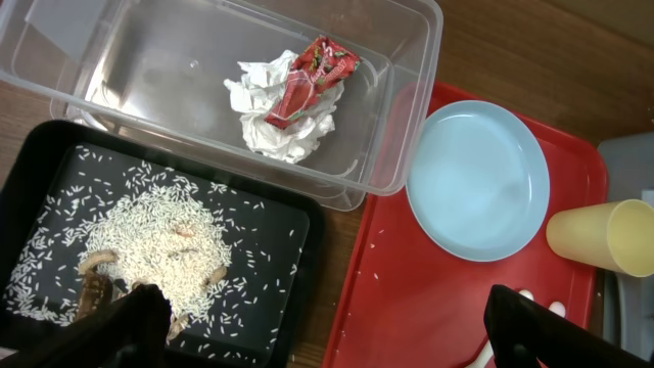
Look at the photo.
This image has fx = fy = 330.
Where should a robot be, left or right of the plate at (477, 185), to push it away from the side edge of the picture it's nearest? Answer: right
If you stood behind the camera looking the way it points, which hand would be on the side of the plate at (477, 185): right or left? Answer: right
